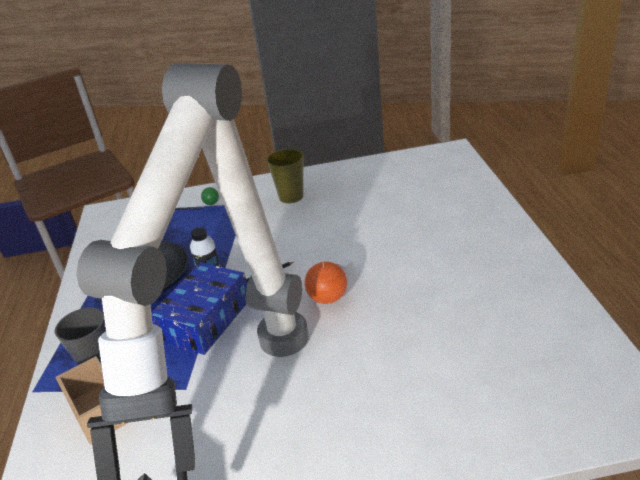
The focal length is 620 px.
Is the distance from the camera to the box located at (201, 307) greater than the distance to the cup located at (288, 174)? Write 1 for yes and 0 for no.
0
Pick the farther one: the spot at (26, 86) or the bottle located at (203, 248).
spot at (26, 86)
What's the distance to the spot at (282, 328) from the camera position in centimetres? Leave out the unit.
103.4
Give me the range from the camera to the spot at (176, 346). Use centimetres. Leave out the unit.
109.8
Camera-to-spot at (177, 235) range in centimetres? Leave out the unit.
139.3
Along the viewing direction, how far away is the spot at (184, 305) in centimetres? Leave out the unit.
108.5
